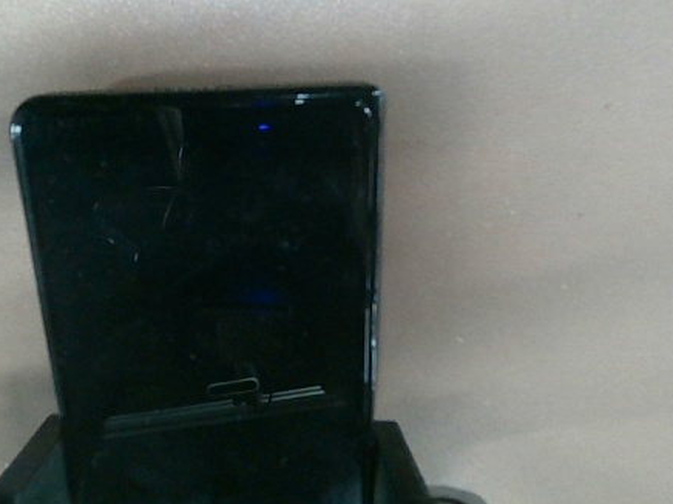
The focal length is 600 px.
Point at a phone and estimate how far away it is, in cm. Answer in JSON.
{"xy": [204, 222], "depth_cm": 11.6}
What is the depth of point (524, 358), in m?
0.154
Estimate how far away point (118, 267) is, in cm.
11.9
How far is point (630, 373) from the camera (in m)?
0.155
